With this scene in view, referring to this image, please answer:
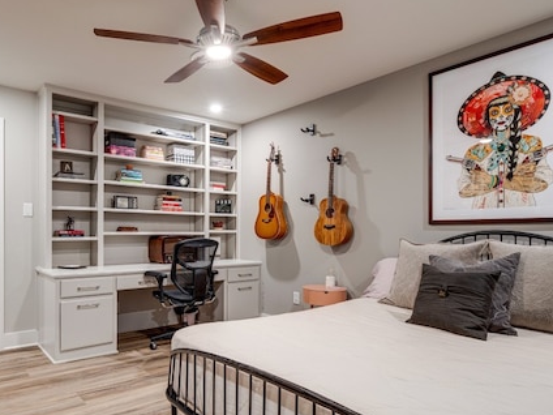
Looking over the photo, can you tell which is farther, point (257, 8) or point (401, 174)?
point (401, 174)

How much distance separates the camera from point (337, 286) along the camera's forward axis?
147 inches

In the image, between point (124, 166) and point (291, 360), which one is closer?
point (291, 360)

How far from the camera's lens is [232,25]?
2579 mm

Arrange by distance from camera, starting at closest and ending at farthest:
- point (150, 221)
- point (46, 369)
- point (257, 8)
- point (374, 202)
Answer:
point (257, 8)
point (46, 369)
point (374, 202)
point (150, 221)

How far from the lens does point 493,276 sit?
2.17 metres

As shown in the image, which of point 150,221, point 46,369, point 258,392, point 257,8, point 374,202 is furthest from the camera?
point 150,221

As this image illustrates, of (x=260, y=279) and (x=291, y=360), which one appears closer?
(x=291, y=360)

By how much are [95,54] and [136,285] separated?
197 centimetres

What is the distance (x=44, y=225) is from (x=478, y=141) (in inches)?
141

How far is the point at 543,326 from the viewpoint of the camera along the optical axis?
2155mm

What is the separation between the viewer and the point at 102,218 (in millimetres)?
3695

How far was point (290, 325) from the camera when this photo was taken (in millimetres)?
2115

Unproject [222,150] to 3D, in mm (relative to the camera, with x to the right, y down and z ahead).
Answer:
(-699, -704, 4908)

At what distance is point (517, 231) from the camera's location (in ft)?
9.20

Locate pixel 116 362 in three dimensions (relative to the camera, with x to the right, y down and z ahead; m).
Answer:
(-1.35, 1.31, 3.09)

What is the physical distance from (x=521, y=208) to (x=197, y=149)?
10.5ft

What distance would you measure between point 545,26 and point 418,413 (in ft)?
8.75

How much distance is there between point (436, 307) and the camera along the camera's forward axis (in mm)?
2174

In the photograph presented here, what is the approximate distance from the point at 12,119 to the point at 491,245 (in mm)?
3999

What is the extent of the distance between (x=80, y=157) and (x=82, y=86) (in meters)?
0.70

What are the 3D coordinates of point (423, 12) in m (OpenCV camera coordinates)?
(0.86, -1.16, 2.58)

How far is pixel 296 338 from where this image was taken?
6.12ft
